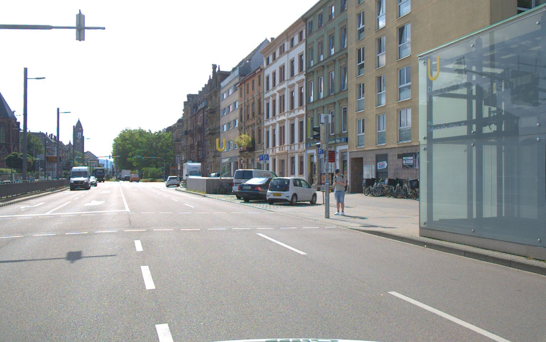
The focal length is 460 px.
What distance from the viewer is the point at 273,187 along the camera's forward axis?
25.8 m

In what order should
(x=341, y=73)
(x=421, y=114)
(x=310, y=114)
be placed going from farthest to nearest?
(x=310, y=114), (x=341, y=73), (x=421, y=114)

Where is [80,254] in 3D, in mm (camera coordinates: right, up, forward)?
(-3694, -1538, 8589)

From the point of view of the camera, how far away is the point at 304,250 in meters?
9.25

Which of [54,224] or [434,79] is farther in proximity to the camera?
[54,224]

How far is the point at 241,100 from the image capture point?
71.5 meters

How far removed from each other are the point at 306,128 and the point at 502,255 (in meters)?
39.6

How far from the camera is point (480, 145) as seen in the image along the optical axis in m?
9.56

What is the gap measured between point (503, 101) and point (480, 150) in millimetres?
1058

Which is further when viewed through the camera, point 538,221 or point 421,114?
point 421,114

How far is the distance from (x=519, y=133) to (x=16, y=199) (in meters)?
28.4

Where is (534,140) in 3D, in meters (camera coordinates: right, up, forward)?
(4.78, 0.50, 8.53)

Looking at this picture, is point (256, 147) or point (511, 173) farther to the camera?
point (256, 147)

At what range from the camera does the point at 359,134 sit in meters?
37.2

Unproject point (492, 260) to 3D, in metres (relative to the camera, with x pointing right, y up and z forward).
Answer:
(3.92, -1.61, 8.39)

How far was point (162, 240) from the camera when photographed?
1031 cm

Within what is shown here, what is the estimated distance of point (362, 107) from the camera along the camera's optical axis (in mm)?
36438

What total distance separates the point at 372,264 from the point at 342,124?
33411mm

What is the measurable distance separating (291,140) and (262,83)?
12513mm

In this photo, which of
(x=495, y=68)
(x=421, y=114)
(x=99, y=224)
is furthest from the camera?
(x=99, y=224)

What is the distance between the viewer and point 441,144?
10673mm

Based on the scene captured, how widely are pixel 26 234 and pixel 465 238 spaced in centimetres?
1036

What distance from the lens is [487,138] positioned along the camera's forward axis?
9.40 meters
